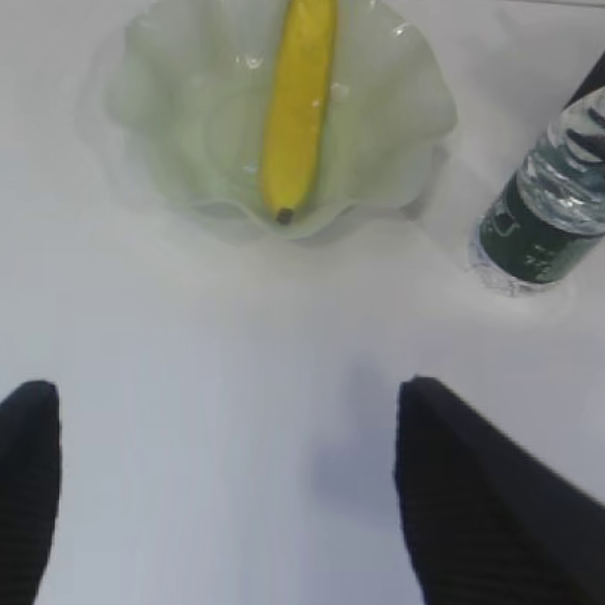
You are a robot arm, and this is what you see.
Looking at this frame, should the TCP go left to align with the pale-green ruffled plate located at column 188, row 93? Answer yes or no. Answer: Yes
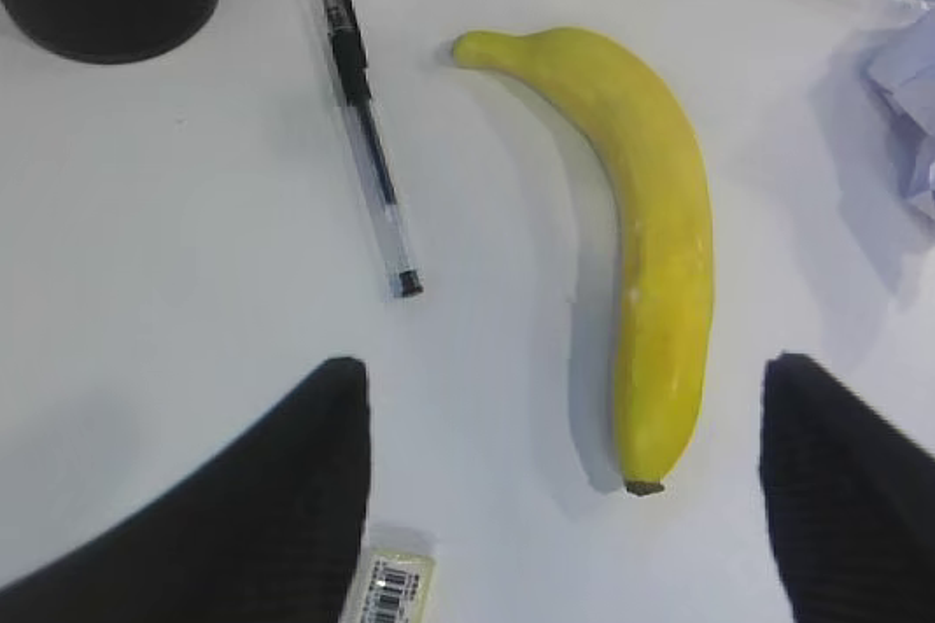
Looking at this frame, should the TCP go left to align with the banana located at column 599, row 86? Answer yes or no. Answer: No
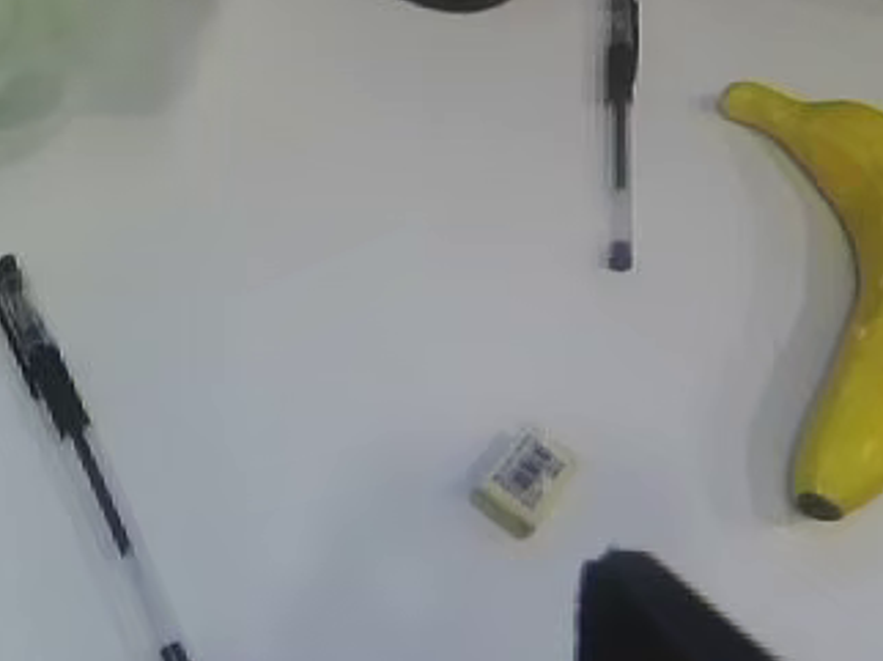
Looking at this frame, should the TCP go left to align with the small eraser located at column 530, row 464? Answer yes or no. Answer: No
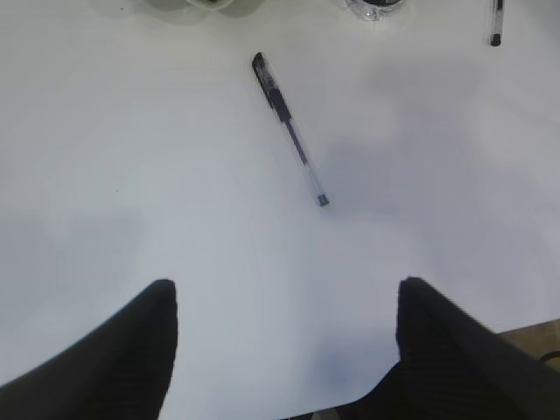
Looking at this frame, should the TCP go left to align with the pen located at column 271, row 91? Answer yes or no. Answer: Yes
